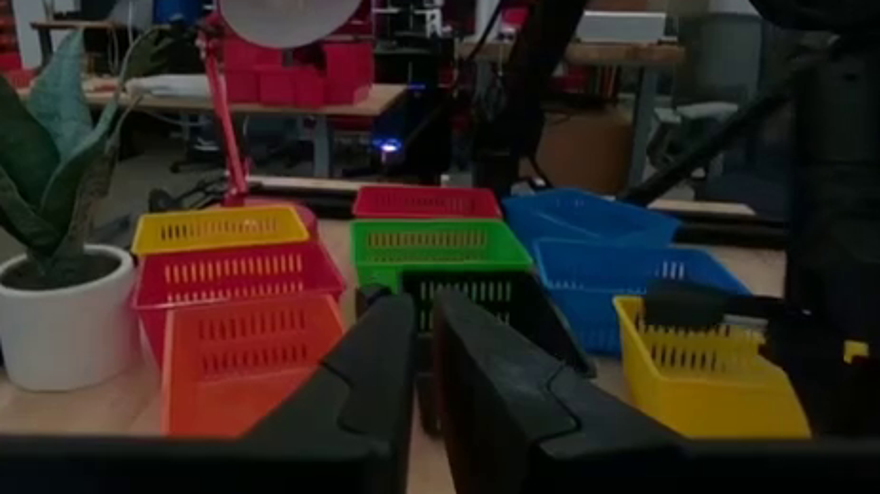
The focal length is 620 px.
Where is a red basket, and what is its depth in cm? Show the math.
Pixel: (382, 200)
Edges: (356, 202), (495, 202)
Apparent size = 495 − 356 = 139 px
Real size ≈ 16.2 cm
Distance from the camera = focal length × real size ÷ apparent size = 620 × 16.2 ÷ 139 = 72.3 cm
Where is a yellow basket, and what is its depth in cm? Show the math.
Pixel: (217, 221)
Edges: (136, 235), (301, 221)
Apparent size = √((301 − 136)² + (235 − 221)²) = 166 px
Real size ≈ 16.2 cm
Distance from the camera = focal length × real size ÷ apparent size = 620 × 16.2 ÷ 166 = 60.5 cm
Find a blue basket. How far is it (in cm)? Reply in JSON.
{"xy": [590, 270], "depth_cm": 63.7}
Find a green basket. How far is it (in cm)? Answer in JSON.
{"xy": [396, 246], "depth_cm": 65.9}
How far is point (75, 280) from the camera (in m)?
0.449
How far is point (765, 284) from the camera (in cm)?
67.8
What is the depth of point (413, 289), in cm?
52.0
